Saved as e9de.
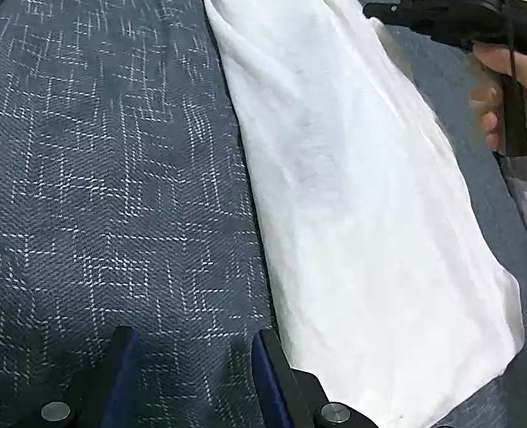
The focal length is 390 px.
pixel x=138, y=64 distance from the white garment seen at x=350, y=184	4.6 inches
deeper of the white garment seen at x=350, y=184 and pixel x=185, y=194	the white garment seen at x=350, y=184
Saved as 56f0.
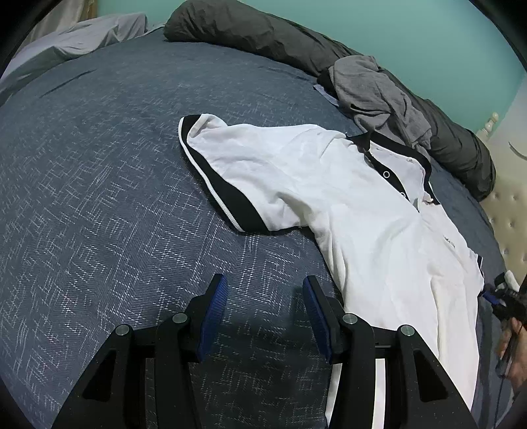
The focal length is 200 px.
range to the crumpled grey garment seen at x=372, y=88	16.1 inches
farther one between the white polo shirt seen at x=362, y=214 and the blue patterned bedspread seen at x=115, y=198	the white polo shirt
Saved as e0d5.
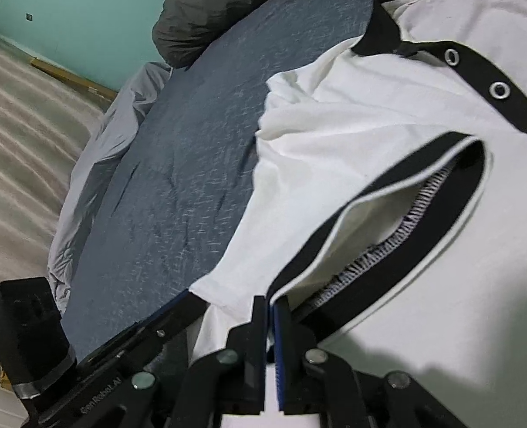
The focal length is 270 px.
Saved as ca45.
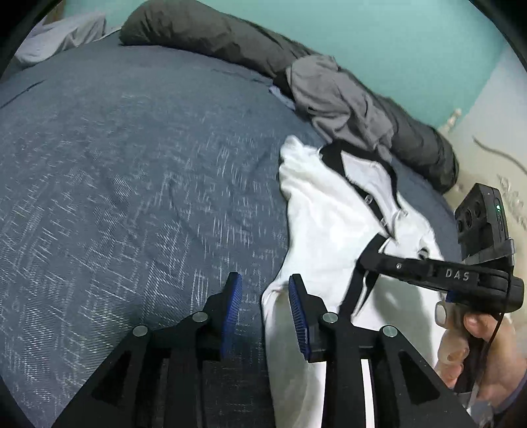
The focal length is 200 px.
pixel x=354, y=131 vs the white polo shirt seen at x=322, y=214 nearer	the white polo shirt seen at x=322, y=214
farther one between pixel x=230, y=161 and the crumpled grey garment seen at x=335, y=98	the crumpled grey garment seen at x=335, y=98
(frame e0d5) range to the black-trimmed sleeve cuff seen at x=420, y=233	4.0 inches
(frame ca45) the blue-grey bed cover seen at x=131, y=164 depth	5.7 inches
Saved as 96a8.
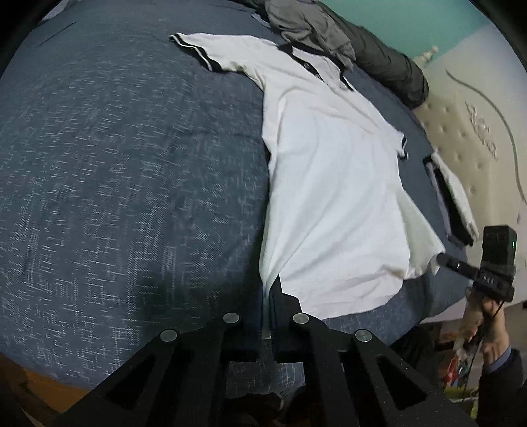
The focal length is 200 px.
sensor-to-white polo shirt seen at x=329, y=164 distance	11.0 inches
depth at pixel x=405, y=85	30.2 inches
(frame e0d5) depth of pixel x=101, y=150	38.4 inches
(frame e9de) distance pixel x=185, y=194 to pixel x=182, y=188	0.1 inches
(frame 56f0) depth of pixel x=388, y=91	16.0 inches
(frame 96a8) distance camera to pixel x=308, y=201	8.8 inches
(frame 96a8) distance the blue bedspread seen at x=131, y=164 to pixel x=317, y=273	8.3 inches
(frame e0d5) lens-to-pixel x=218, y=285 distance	6.6 inches
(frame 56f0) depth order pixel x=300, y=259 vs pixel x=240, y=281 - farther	pixel x=300, y=259
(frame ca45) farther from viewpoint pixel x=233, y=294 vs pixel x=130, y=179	pixel x=130, y=179
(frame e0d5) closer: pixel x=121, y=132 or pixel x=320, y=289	pixel x=320, y=289
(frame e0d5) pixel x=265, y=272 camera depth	6.0 inches
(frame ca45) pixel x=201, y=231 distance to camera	5.6 inches
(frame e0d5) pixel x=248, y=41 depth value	18.3 inches
